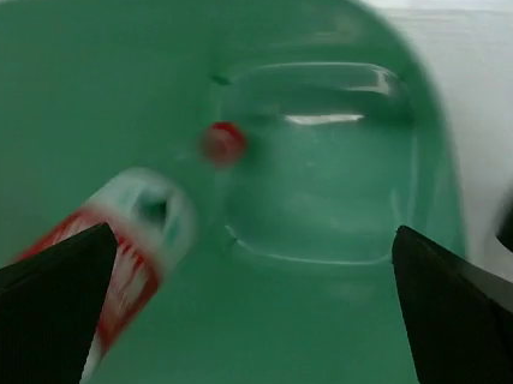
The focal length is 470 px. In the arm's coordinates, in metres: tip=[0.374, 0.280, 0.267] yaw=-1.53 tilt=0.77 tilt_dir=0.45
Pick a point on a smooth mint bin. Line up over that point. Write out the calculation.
Smooth mint bin: at (343, 160)
Going straight down, the gripper lands at: (374, 153)
Offset right in the image ≈ -0.024 m
Offset up in the image ≈ -0.006 m
Image right, in the arm's axes = (cos(yaw), sin(yaw)) = (cos(-1.53), sin(-1.53)) = (0.041, -0.999)
Image up, in the arm's axes = (-sin(yaw), cos(yaw)) = (0.999, 0.041)
Move = offset right × image right + offset up × image up = -0.024 × (0.041, -0.999) + (-0.006) × (0.999, 0.041) = (-0.007, 0.024) m
Target = tip + move = (0.374, 0.280) + (-0.007, 0.024) = (0.367, 0.304) m
Distance to move = √((-0.007)² + 0.024²) = 0.025 m
Lined up before moving (within 0.02 m)? 0.025 ≥ 0.02, so no
